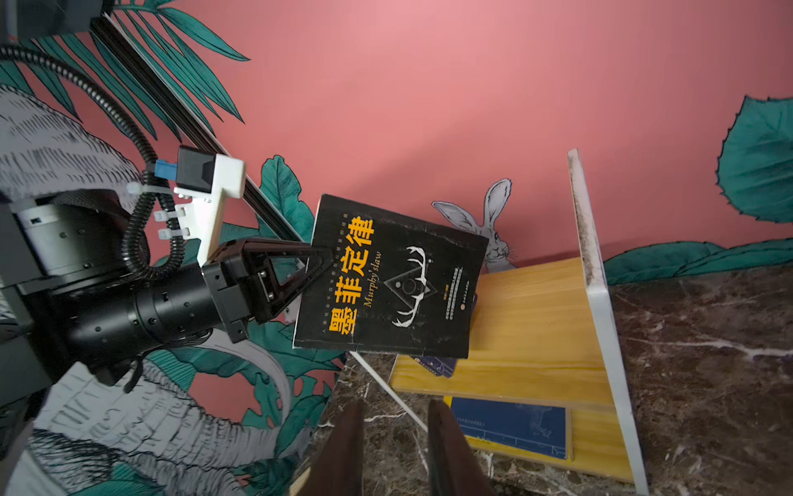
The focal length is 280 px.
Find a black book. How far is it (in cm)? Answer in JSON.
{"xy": [389, 300], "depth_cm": 30.6}
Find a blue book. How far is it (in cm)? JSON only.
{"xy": [530, 428], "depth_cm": 41.7}
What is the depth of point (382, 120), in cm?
54.8
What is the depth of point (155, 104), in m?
0.647
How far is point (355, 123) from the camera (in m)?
0.573
